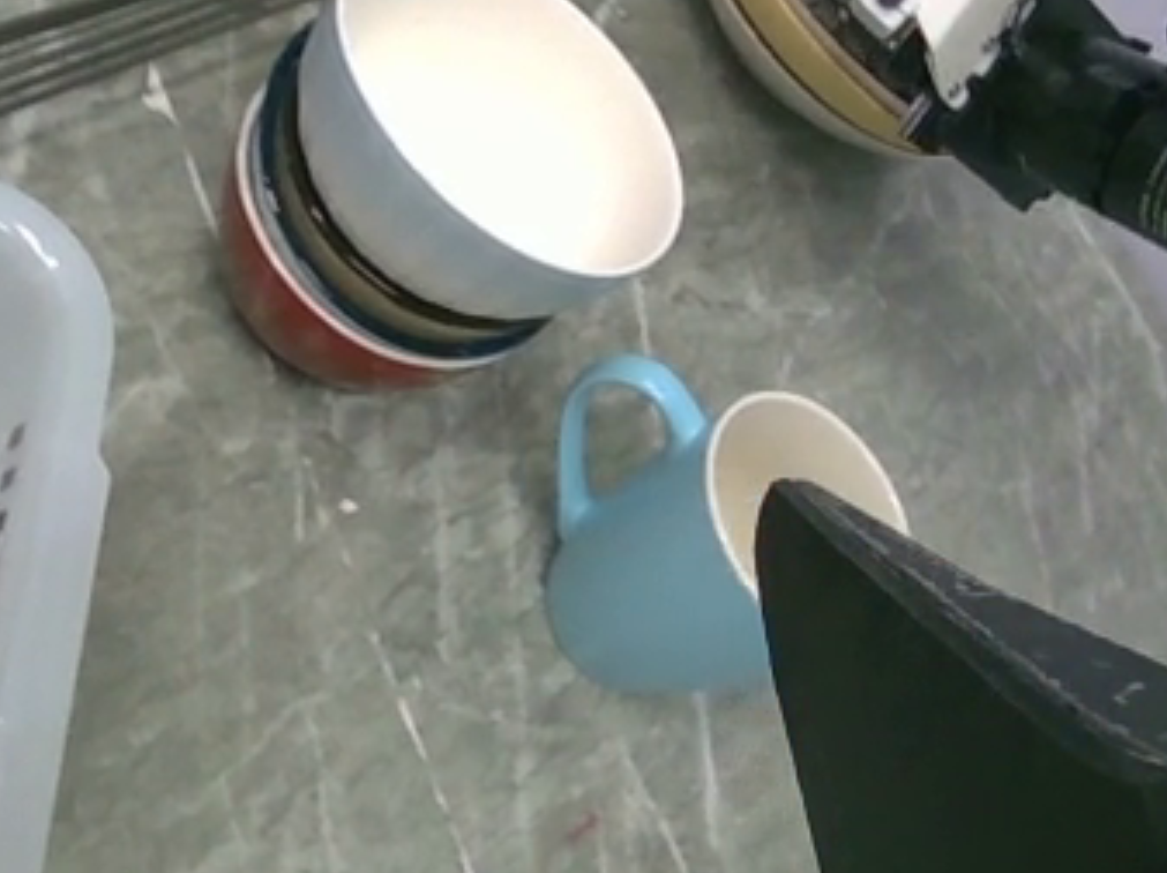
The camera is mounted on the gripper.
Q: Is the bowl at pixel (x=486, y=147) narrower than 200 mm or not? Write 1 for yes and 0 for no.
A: 1
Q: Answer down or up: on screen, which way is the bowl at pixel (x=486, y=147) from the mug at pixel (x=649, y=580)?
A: up
